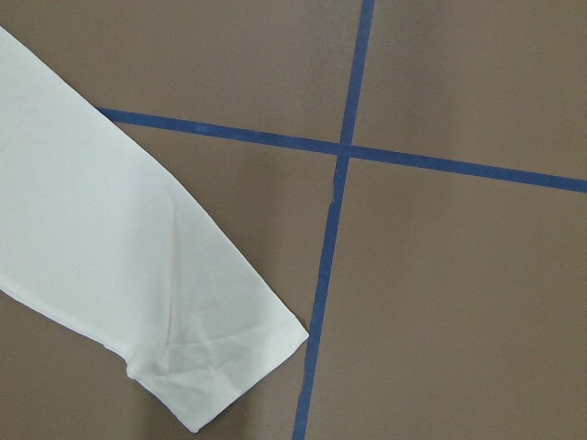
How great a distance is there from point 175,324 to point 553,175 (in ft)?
1.089

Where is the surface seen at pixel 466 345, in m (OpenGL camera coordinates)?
(0.139, -0.103, -0.343)

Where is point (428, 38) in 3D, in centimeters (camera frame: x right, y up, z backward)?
(11.1, 15.0, -35.1)

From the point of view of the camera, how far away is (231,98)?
354mm

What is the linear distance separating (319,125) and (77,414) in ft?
1.027

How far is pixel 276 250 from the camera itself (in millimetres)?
350

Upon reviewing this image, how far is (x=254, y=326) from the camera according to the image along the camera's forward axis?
0.346 m

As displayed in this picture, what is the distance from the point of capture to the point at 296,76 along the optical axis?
35.3 cm

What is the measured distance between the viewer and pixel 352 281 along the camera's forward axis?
0.347 metres

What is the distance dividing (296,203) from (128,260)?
14.7 cm

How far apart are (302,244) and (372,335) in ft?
0.309

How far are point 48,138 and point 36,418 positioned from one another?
23.4cm

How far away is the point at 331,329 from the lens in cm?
34.7

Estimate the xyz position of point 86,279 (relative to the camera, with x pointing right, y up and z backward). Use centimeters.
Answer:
(-17.3, -5.0, -35.3)

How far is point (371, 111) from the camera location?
35.0 centimetres

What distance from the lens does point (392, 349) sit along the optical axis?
0.345 meters

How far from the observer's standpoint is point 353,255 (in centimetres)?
34.8

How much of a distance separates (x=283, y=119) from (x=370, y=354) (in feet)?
0.674
